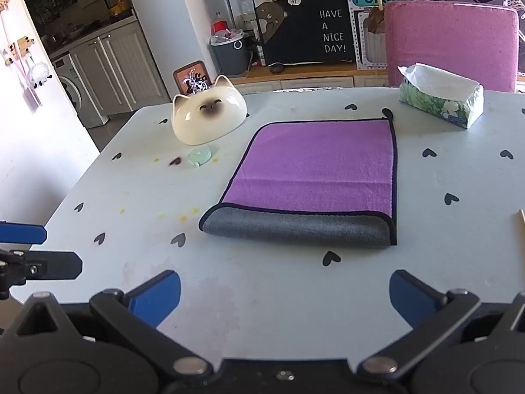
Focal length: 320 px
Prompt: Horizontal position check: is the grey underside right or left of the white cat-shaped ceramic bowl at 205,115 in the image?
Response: right

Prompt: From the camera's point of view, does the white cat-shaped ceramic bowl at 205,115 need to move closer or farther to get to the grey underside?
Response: closer

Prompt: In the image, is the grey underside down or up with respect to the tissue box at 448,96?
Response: down

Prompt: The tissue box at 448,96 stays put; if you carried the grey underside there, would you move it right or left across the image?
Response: right

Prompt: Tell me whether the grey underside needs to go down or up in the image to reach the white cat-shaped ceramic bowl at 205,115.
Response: up

